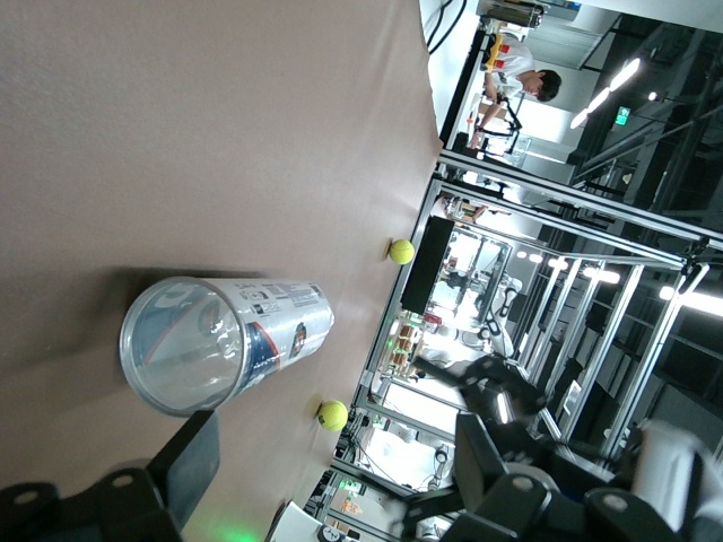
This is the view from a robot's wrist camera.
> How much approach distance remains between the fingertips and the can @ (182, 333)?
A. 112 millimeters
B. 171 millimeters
A.
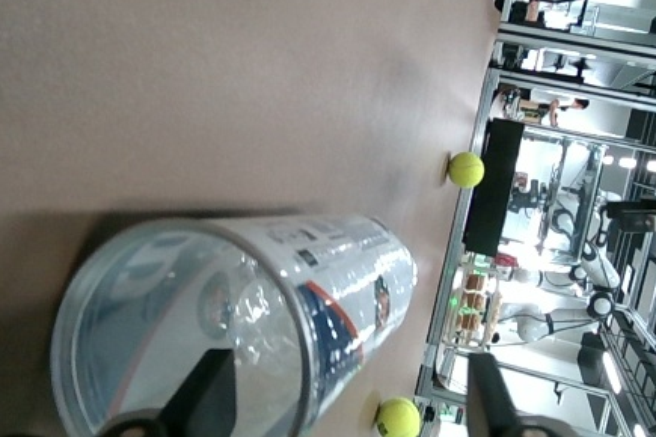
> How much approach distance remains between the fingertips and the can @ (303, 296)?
17 millimeters
